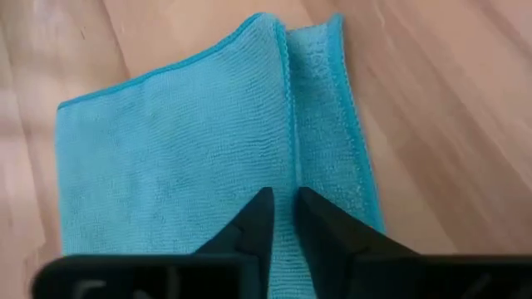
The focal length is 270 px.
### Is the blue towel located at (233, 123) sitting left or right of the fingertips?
The answer is left.

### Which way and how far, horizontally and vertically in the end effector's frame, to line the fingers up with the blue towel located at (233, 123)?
Go 0.026 meters left and 0.022 meters up.

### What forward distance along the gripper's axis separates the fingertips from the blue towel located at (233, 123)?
Something like 0.034 meters.

